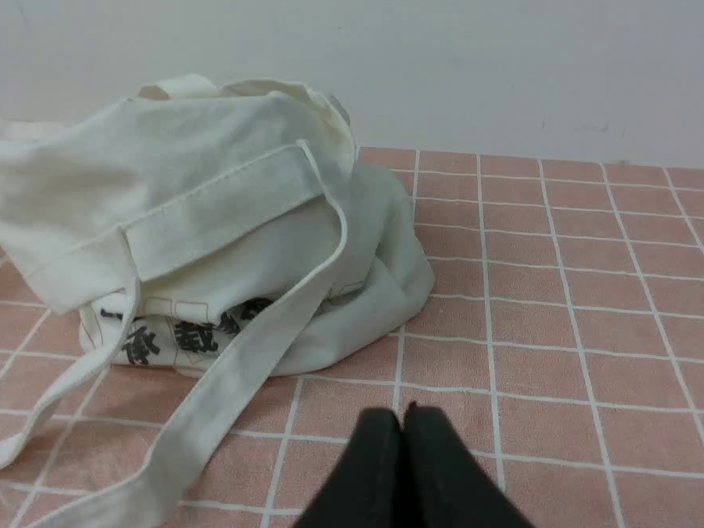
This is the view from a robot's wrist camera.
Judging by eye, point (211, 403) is 31.0 cm from the camera.
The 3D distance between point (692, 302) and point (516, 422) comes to 16.0 cm.
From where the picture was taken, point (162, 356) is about 33.4 cm away.
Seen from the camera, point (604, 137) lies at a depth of 55.8 cm.
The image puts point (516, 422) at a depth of 33.6 cm.
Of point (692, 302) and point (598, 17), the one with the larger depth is point (598, 17).
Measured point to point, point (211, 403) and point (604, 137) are 39.1 cm apart.
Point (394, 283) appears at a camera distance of 36.4 cm.
